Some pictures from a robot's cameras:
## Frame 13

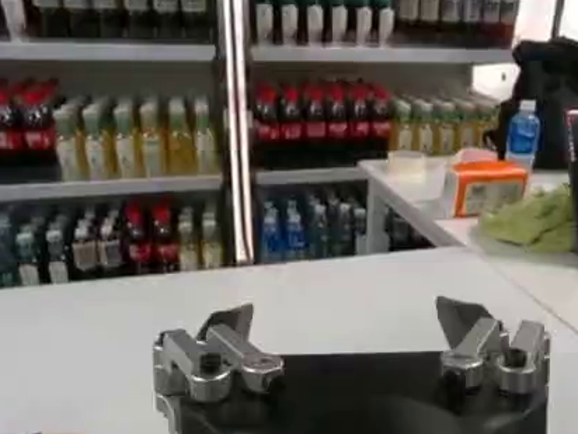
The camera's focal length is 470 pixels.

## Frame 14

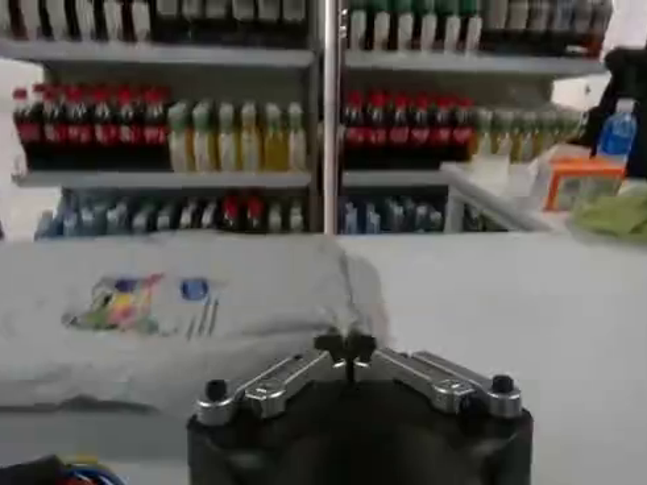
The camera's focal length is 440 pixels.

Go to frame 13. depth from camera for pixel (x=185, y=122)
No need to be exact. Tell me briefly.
The depth of pixel (x=185, y=122) is 1.3 metres.

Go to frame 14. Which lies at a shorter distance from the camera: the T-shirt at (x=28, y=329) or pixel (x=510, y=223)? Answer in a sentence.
Of the two, the T-shirt at (x=28, y=329) and pixel (x=510, y=223), the one nearest the camera is the T-shirt at (x=28, y=329).

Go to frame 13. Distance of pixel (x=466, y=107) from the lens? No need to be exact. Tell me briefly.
Pixel (x=466, y=107) is at a depth of 1.5 metres.

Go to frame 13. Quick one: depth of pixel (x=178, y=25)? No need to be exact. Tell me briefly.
Along the camera's viewing axis, pixel (x=178, y=25) is 1.3 metres out.

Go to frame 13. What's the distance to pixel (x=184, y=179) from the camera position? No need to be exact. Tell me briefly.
The camera's distance to pixel (x=184, y=179) comes out to 1.4 metres.

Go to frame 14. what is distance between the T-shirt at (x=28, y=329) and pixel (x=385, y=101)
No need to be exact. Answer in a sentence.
Measured in 3D, the distance from the T-shirt at (x=28, y=329) to pixel (x=385, y=101) is 1.2 metres.

